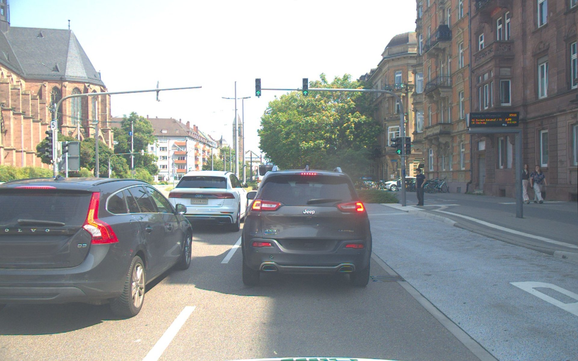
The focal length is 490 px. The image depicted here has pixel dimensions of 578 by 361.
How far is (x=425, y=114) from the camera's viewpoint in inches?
1821

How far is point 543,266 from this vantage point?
7.83m

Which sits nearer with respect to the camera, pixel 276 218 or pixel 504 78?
pixel 276 218

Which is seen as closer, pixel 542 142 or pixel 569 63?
pixel 569 63

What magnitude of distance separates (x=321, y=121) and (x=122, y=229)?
5777 centimetres

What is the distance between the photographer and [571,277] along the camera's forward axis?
6.98m

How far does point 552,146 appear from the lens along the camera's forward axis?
24699 millimetres

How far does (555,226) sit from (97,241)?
1249 centimetres

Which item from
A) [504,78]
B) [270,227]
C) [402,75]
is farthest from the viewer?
[402,75]

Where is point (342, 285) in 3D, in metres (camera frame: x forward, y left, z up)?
(6.42, -0.64, -1.36)

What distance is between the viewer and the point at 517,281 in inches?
276

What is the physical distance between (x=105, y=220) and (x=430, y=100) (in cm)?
4079

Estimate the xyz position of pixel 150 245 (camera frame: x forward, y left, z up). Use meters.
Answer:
(5.82, 1.71, -0.78)

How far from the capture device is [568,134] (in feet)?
76.3

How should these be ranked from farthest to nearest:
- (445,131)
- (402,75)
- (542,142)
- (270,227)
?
(402,75) → (445,131) → (542,142) → (270,227)

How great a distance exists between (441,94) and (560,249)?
1266 inches

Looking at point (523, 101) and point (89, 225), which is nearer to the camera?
point (89, 225)

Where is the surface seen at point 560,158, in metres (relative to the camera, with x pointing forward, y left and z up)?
(23.97, -13.14, 0.90)

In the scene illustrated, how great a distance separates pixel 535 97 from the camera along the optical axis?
26274 millimetres

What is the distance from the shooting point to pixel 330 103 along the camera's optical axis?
212 feet

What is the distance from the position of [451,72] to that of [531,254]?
32.8 metres

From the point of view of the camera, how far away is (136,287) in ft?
16.9

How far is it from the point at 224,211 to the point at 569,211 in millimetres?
12426
